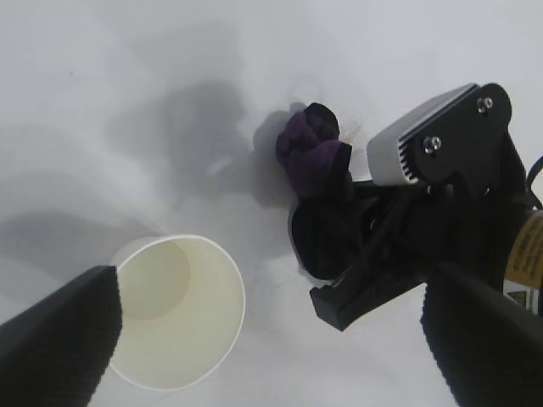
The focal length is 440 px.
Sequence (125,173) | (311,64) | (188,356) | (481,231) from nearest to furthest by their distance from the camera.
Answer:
(481,231) → (188,356) → (125,173) → (311,64)

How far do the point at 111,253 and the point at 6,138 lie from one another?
9.2cm

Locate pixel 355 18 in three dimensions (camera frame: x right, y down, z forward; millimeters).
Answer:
(65, -143, 362)

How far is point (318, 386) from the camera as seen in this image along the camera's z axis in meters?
0.356

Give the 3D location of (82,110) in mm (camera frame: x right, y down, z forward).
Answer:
(-122, -51, 277)

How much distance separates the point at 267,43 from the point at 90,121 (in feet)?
0.457

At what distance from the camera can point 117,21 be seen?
28.4cm

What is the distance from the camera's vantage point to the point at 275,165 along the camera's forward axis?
338mm

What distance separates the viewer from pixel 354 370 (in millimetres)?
369

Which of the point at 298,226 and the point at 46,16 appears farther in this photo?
the point at 298,226

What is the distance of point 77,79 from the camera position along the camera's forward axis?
0.275 metres

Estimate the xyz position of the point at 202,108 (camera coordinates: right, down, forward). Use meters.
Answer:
(-0.053, -0.059, 0.310)

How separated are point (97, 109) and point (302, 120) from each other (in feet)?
0.456

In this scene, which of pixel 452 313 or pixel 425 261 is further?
pixel 425 261

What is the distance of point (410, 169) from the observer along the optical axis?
0.193m

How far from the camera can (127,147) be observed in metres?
0.289

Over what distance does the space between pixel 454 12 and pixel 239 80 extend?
0.220 m

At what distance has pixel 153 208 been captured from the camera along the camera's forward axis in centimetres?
29.8

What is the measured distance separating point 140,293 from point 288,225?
12.0 centimetres

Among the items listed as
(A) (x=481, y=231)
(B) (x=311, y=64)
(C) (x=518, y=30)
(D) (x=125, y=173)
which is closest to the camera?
(A) (x=481, y=231)

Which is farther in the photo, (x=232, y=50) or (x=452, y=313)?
(x=232, y=50)

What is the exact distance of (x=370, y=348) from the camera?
0.374 m

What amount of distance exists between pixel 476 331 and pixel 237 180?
24.1 cm
